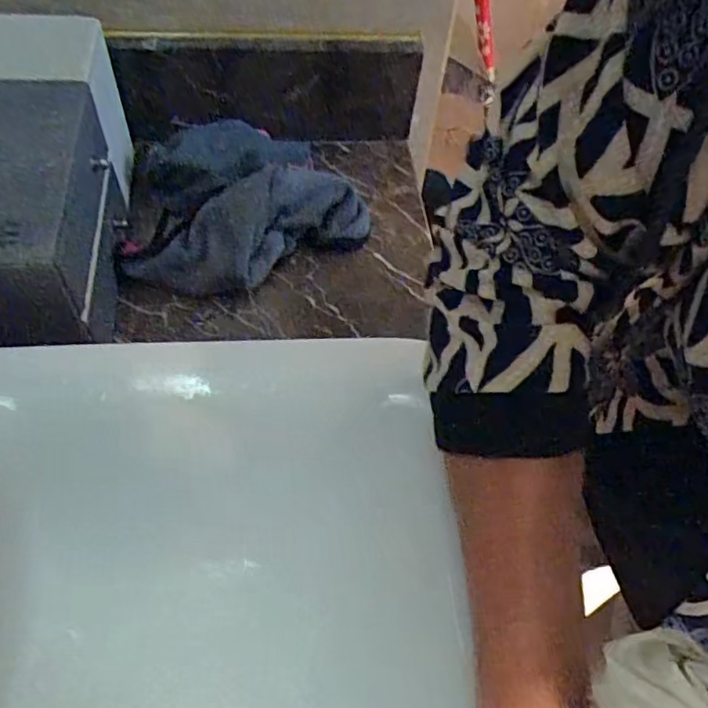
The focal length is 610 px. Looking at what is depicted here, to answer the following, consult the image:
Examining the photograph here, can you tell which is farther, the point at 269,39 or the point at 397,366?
the point at 269,39

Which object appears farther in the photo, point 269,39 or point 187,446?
point 269,39

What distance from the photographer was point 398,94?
60.7cm

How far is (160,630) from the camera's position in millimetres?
362

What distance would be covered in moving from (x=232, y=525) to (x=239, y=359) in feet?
0.338

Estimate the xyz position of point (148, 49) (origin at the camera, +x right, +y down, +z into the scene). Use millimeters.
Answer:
(-178, -264, 527)

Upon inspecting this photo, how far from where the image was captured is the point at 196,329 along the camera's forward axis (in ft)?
1.642

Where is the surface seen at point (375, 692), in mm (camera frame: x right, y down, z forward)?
(13, 205, 368)

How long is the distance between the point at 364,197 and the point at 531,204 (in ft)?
1.316

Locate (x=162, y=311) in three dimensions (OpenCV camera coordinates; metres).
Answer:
(-0.157, -0.035, 0.497)

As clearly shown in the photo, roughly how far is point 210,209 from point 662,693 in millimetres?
463

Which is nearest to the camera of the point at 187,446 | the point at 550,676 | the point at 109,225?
the point at 550,676

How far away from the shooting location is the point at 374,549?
38.2 cm

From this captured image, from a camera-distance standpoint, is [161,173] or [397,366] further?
[161,173]

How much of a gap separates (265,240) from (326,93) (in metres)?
0.175

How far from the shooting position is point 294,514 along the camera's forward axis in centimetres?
37.8

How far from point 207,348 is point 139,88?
317 mm

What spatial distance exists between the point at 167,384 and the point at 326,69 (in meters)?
0.363

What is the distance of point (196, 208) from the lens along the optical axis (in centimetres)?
52.7

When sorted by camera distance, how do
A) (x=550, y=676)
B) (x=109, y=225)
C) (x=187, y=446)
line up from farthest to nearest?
(x=109, y=225), (x=187, y=446), (x=550, y=676)

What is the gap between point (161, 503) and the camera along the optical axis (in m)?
0.365

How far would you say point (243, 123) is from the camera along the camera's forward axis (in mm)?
593

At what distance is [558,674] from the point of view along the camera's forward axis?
19.7 cm
